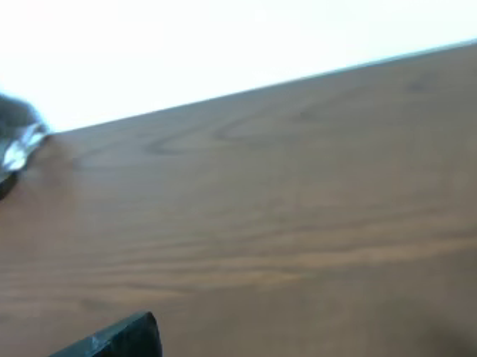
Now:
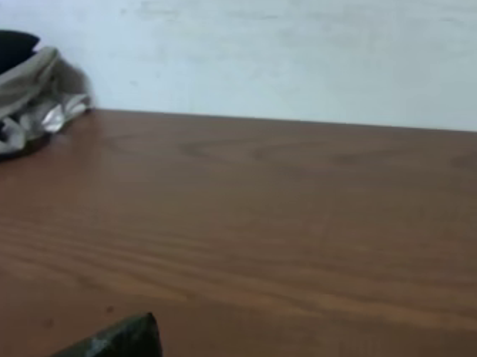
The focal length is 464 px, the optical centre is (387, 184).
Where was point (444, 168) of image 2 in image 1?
[401, 98]
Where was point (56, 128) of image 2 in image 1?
[20, 165]
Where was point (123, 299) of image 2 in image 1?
[126, 309]
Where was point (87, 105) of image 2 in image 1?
[43, 133]
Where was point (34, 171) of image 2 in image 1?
[12, 213]
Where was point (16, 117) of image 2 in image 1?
out of view
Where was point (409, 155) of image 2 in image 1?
[365, 95]
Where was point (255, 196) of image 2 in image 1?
[226, 178]
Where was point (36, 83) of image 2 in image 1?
out of view
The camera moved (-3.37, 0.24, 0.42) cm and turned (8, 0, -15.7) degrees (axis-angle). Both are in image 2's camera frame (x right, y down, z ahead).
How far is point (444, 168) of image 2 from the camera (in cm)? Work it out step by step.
In image 1: (401, 98)
Lens distortion: small
Without the rotation = (401, 98) rotated by (-8, 0, 15.7) degrees = (414, 170)
Disparity in x = 414 - 444 = -30 px
Pixels from centre = 414 - 387 = 27 px
Depth = (focal length * move right - pixels from centre * move ahead) / disparity = (464 * (-3.37) - 27 * 0.42) / (-30) = (-1563.68 - 11.34) / (-30) = -1575.02 / (-30) = 52.5 cm
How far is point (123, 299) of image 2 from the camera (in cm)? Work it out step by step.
In image 1: (126, 309)
Lens distortion: small
Without the rotation = (126, 309) rotated by (-8, 0, 15.7) degrees = (82, 301)
Disparity in x = 82 - 123 = -41 px
Pixels from centre = 82 - 387 = -305 px
Depth = (focal length * move right - pixels from centre * move ahead) / disparity = (464 * (-3.37) - (-305) * 0.42) / (-41) = (-1563.68 - (-128.1)) / (-41) = -1435.58 / (-41) = 35.0 cm
